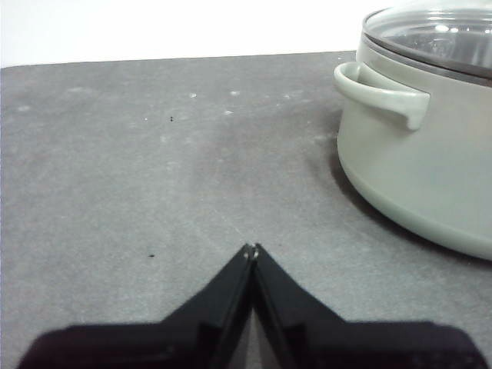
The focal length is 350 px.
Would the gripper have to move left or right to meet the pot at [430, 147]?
Pretty sure it's right.
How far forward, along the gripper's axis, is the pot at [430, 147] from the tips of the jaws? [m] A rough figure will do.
Approx. 0.10 m.
